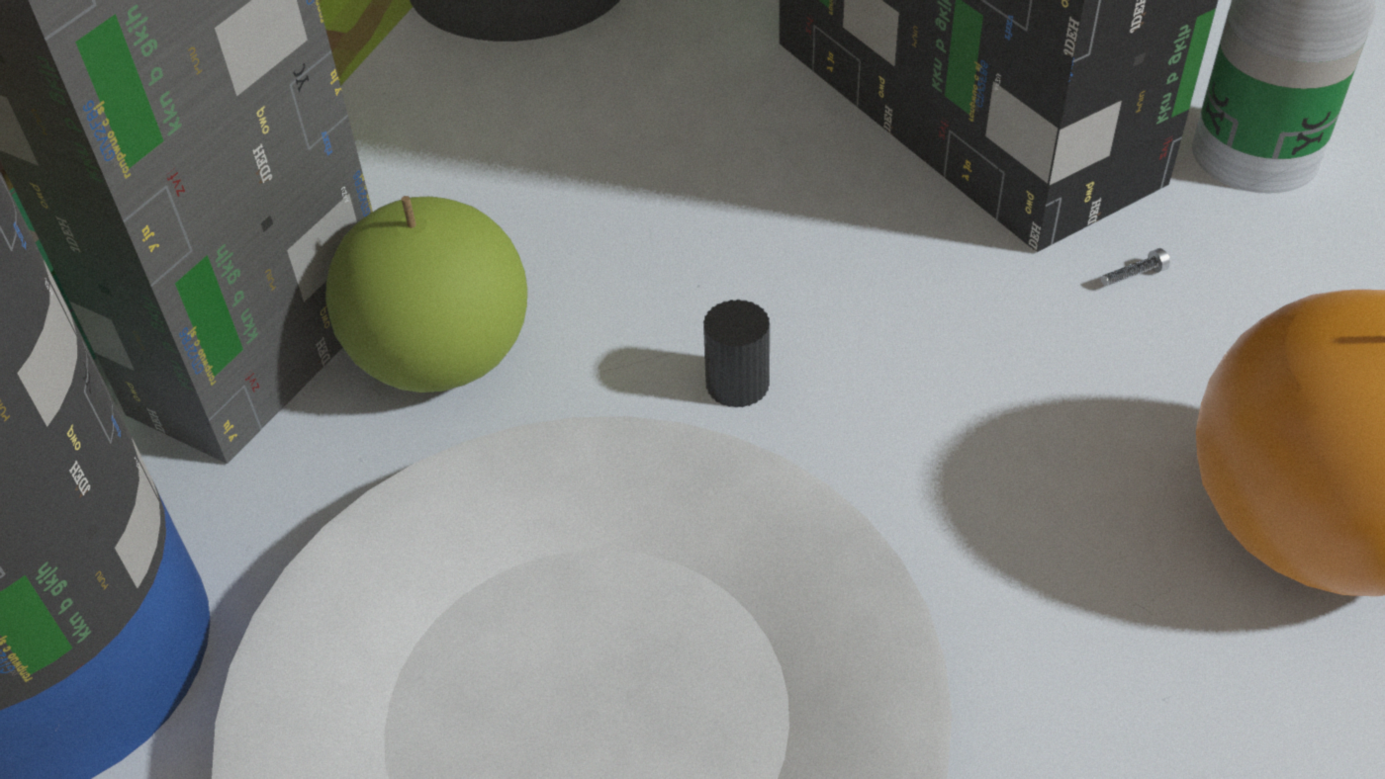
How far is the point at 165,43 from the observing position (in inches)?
13.94

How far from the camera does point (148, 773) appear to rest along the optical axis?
366 millimetres

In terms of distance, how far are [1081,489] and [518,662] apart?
6.58 inches

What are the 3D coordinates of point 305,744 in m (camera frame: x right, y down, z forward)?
(-0.096, 0.088, 0.357)

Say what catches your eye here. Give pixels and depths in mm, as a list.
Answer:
- cap (737,353): 424 mm

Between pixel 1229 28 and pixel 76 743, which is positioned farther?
pixel 1229 28

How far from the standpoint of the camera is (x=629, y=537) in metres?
0.403

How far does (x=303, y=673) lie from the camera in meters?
0.370

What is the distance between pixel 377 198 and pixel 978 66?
21.3 cm

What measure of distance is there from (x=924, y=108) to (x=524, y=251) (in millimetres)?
147

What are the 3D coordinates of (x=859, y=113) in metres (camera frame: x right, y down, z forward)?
(0.062, -0.103, 0.539)

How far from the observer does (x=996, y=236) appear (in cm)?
49.0

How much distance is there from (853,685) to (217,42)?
0.230 meters

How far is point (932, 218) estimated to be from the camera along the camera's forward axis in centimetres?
49.7

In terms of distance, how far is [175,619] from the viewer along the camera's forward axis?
37.0 centimetres

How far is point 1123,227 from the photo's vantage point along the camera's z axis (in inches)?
19.32

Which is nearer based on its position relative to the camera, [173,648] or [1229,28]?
[173,648]

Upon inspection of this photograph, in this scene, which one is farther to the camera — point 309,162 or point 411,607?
point 309,162
